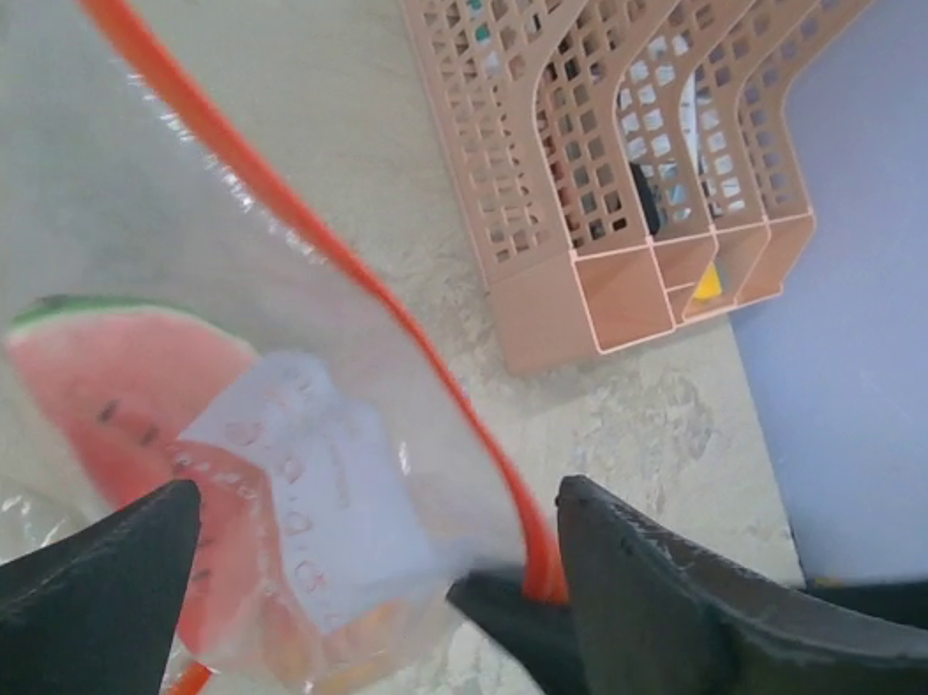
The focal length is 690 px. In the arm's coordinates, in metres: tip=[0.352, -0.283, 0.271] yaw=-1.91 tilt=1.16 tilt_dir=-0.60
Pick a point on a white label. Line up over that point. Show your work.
White label: at (357, 547)
Spot straight below the gripper: (143, 530)
Gap right in the picture ≈ 0.024 m
Gap up in the picture ≈ -0.011 m
Picture right, in the arm's axes = (cos(yaw), sin(yaw)) = (cos(-1.91), sin(-1.91)) = (-0.333, -0.943)
Picture up, in the arm's axes = (-sin(yaw), cos(yaw)) = (0.943, -0.333)
Move = gap right · picture right + gap up · picture up = 0.024 · (-0.333, -0.943) + (-0.011) · (0.943, -0.333) = (-0.018, -0.019) m
Goal = tip + move = (0.352, -0.283) + (-0.018, -0.019) = (0.334, -0.302) m
Length of the move = √((-0.018)² + (-0.019)²) = 0.026 m
Lined up before the move (within 0.02 m)? 0.026 ≥ 0.02, so no
